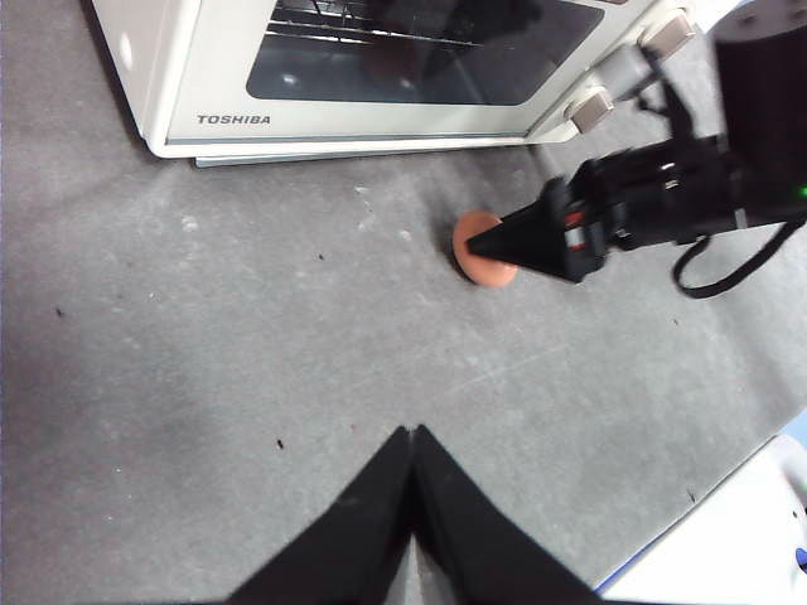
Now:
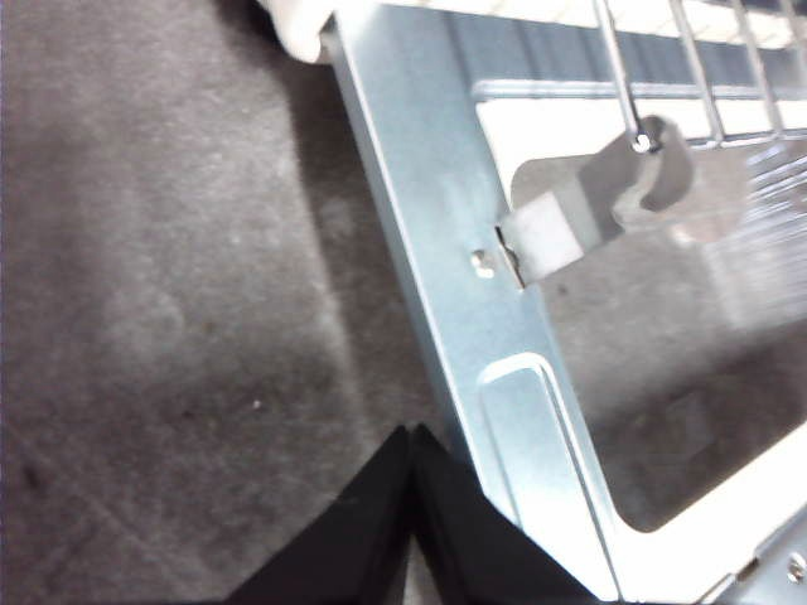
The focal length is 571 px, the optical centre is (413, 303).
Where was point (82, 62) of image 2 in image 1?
[82, 169]
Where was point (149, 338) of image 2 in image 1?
[112, 270]
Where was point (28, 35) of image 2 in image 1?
[60, 161]
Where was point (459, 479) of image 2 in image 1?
on the gripper
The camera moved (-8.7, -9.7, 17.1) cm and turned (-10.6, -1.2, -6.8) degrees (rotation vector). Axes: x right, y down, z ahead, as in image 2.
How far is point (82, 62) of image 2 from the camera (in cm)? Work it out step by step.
Same point in image 1: (82, 169)
Lens distortion: small
Without the rotation = (82, 169) rotated by (10.6, 1.2, 6.8) degrees = (101, 13)
Shift in y = 13 - 62 = -49 px
Pixels from centre = 13 - 303 = -290 px
Depth = (focal length * move down - pixels from centre * move ahead) / shift = (571 * (-9.7) - (-290) * 17.1) / (-49) = (-5538.7 - (-4959)) / (-49) = -579.7 / (-49) = 11.8 cm
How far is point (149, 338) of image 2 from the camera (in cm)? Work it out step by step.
Same point in image 1: (112, 270)
Lens distortion: small
Without the rotation = (112, 270) rotated by (10.6, 1.2, 6.8) degrees = (130, 127)
Shift in y = 127 - 338 = -211 px
Pixels from centre = 127 - 303 = -176 px
Depth = (focal length * move down - pixels from centre * move ahead) / shift = (571 * (-9.7) - (-176) * 17.1) / (-211) = (-5538.7 - (-3009.6)) / (-211) = -2529.1 / (-211) = 12.0 cm
